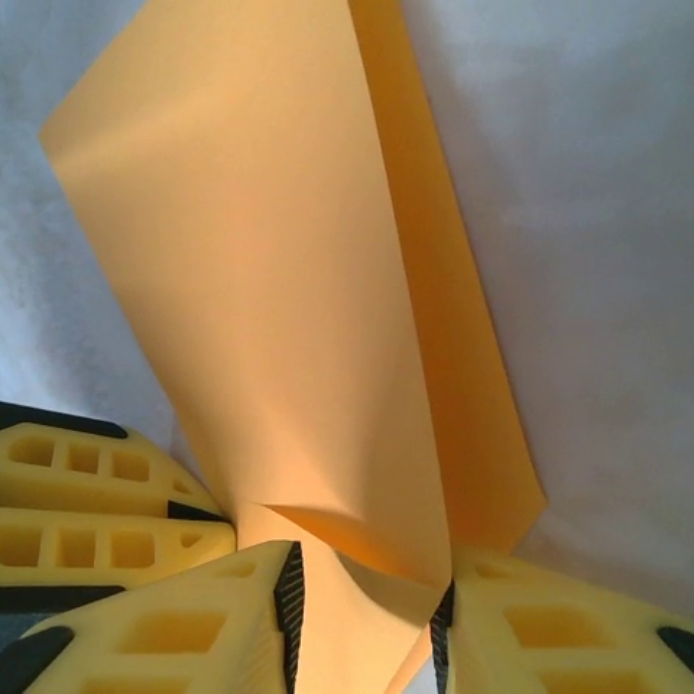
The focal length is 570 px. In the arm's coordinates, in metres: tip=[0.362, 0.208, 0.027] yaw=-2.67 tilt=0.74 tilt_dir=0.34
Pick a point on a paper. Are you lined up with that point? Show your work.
Paper: at (291, 289)
Where the gripper would land, going straight down: (411, 532)
Offset right in the image: about -0.028 m
Offset up in the image: about 0.040 m
Image right, in the arm's axes = (cos(yaw), sin(yaw)) = (cos(-2.67), sin(-2.67)) = (-0.891, -0.454)
Image up, in the arm's axes = (-sin(yaw), cos(yaw)) = (0.454, -0.891)
Move = offset right * image right + offset up * image up = -0.028 * (-0.891, -0.454) + 0.040 * (0.454, -0.891) = (0.043, -0.023) m
New position = tip + move = (0.362, 0.208) + (0.043, -0.023) = (0.405, 0.185) m
Length of the move = sqrt(0.043^2 + (-0.023)^2) = 0.049 m
Lined up (within 0.02 m)? 0.049 >= 0.02, so no
